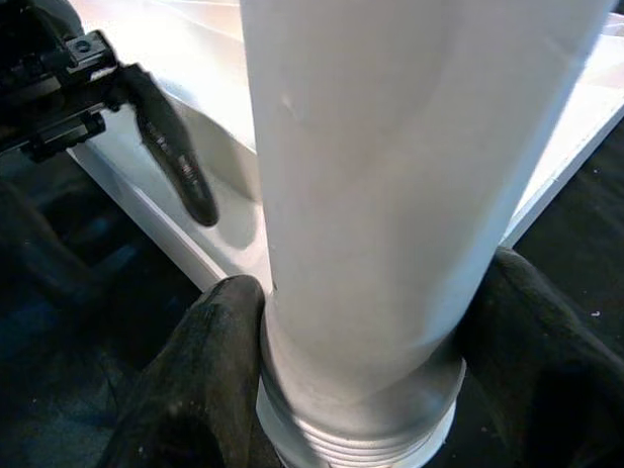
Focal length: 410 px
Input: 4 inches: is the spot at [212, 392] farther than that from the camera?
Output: No
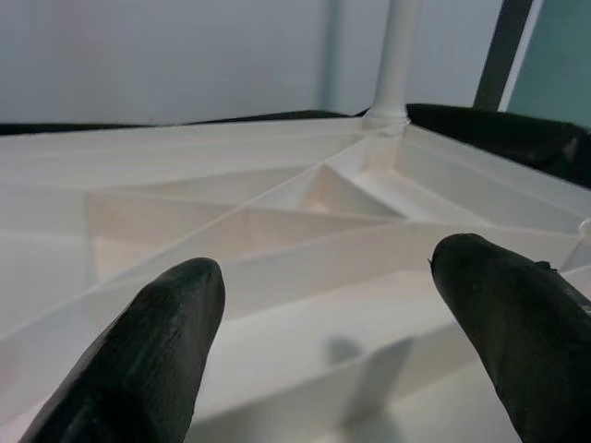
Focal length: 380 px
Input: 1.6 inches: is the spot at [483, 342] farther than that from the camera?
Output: Yes
